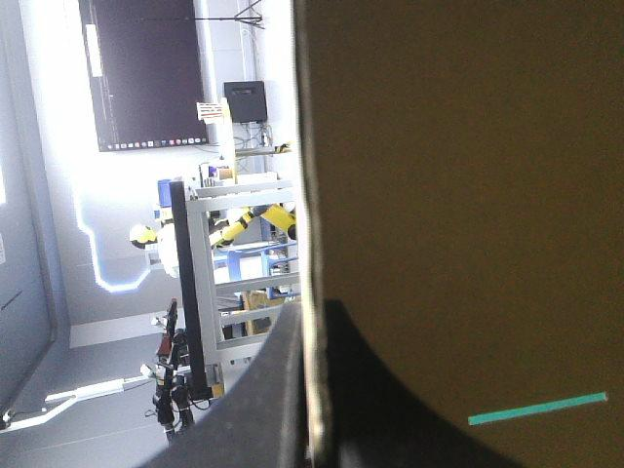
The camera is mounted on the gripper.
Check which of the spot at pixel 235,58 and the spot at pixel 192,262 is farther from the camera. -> spot at pixel 235,58
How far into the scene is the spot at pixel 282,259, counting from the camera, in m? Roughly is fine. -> 5.4
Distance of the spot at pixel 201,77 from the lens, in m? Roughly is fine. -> 5.6
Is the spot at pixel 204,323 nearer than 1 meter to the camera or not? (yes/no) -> No.
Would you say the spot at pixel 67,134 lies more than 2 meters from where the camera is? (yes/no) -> Yes.
